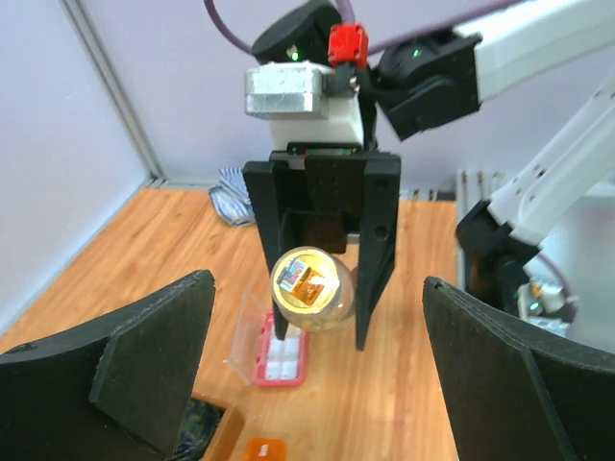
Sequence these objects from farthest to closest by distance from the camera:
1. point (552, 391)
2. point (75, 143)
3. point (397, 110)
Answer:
point (75, 143), point (397, 110), point (552, 391)

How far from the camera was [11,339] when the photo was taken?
1.973 ft

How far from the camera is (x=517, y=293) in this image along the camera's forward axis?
1.570ft

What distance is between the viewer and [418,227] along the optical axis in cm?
66.4

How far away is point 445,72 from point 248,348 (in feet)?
1.256

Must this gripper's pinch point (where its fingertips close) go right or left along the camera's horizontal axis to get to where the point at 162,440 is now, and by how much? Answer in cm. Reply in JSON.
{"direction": "left", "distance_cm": 4.1}

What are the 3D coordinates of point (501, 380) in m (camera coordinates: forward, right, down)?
(0.080, 0.041, 0.032)

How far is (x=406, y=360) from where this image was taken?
483mm

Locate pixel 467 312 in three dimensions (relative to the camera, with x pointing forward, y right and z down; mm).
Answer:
(100, 41, 21)

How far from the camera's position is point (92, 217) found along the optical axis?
0.801 meters

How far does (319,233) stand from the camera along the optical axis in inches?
11.39

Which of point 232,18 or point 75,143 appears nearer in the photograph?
point 232,18

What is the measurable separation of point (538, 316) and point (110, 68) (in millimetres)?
919

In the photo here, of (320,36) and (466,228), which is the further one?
(466,228)

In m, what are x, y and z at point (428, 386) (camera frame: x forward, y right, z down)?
(0.455, 0.140, 0.186)

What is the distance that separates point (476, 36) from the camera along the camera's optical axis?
27.1 centimetres

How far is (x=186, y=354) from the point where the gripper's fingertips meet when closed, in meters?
0.053

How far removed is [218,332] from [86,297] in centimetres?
27.3

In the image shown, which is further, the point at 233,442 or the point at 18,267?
the point at 18,267

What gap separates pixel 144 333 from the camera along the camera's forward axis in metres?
0.092

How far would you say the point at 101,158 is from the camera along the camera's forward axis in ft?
2.678

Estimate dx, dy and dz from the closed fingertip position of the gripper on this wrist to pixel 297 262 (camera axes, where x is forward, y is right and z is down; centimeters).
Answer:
(6.3, -0.8, -0.2)

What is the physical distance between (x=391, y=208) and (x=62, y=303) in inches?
25.65

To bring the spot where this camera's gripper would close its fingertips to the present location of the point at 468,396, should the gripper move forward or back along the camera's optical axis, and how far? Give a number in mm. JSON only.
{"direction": "back", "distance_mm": 52}

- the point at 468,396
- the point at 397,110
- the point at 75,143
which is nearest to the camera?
the point at 468,396

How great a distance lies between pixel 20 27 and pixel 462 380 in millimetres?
864

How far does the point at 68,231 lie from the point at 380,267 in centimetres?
73.4
